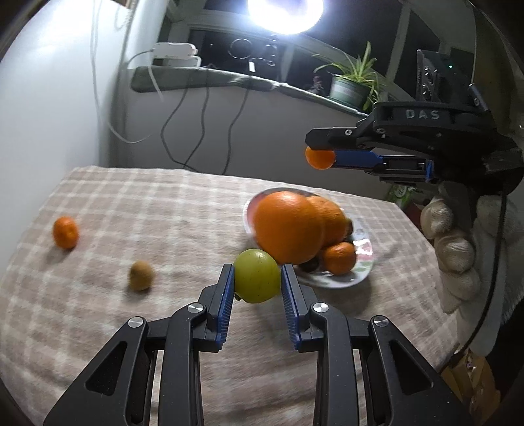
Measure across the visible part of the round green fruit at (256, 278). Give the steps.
True span ≈ 3.4 cm
Edge pixels: (256, 248), (257, 303)
Apparent span = √((257 - 256)² + (303 - 248)²) = 55 px
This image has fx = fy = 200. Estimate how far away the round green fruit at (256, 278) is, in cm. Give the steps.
Distance = focal length × true span / apparent span = 200 × 3.4 / 55 = 12.4 cm
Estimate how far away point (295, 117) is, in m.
0.57
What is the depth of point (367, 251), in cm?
23.9
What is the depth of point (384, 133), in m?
0.09
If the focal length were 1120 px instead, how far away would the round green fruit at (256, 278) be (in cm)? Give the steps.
Distance = focal length × true span / apparent span = 1120 × 3.4 / 55 = 69.2 cm
